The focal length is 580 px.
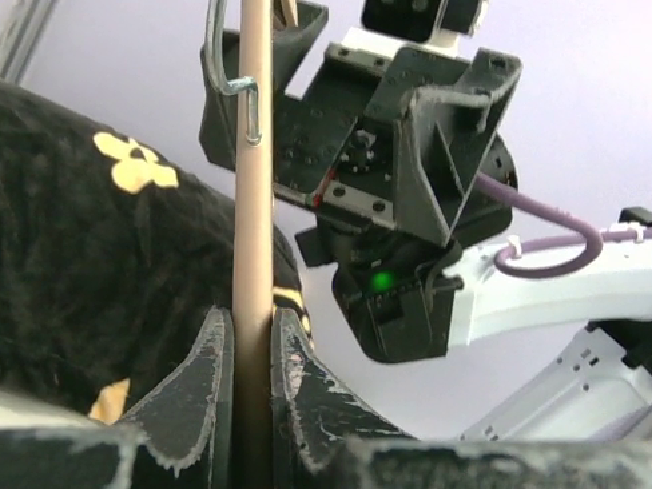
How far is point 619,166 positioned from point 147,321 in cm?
61.2

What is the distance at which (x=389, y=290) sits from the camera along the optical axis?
0.362 meters

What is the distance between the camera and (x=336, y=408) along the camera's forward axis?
84mm

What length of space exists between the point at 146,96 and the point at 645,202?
2.259ft

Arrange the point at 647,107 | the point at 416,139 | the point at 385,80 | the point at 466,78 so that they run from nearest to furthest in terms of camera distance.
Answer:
the point at 416,139, the point at 466,78, the point at 385,80, the point at 647,107

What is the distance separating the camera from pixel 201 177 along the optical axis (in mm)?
838

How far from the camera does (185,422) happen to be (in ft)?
0.251

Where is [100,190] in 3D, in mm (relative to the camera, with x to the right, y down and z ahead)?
(-211, -51, 520)

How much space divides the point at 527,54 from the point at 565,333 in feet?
1.221

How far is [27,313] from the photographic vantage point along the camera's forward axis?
0.470 metres

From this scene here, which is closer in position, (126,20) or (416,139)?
(416,139)

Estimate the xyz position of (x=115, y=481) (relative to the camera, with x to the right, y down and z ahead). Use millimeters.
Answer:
(-12, 14, 32)

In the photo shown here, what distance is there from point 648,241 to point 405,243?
20.5cm

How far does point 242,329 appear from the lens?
0.124 m

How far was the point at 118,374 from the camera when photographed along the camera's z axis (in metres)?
0.525

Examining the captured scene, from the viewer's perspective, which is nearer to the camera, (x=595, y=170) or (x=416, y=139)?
(x=416, y=139)

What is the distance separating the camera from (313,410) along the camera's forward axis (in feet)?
0.273
